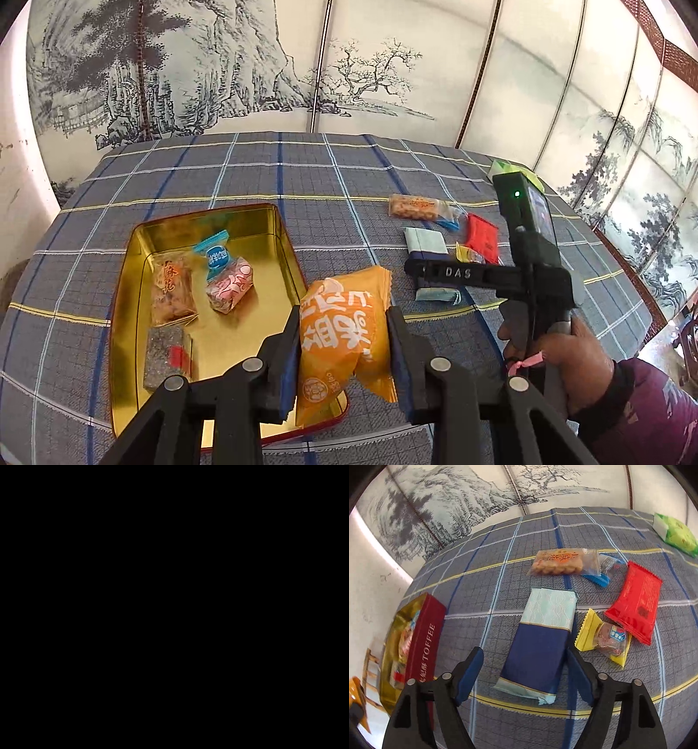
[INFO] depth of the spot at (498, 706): 11 cm
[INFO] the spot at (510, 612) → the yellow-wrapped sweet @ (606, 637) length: 12 cm
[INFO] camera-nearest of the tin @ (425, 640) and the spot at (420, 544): the tin @ (425, 640)
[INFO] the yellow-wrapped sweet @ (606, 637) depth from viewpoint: 10 cm
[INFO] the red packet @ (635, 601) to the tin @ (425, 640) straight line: 28 cm
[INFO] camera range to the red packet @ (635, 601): 11 cm
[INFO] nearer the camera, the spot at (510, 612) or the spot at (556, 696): the spot at (556, 696)
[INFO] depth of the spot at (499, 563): 24 cm
